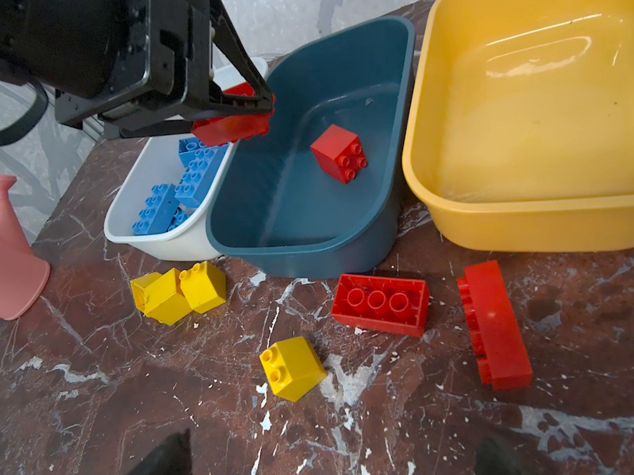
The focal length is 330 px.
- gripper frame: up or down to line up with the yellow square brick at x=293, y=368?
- down
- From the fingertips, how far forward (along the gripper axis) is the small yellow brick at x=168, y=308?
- roughly 20.4 cm
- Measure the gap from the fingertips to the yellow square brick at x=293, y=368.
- roughly 13.6 cm
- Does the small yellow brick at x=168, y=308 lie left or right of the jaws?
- left
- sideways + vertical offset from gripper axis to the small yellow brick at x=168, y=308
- left: 16.0 cm / down: 9.2 cm
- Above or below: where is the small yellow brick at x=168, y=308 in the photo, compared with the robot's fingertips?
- above
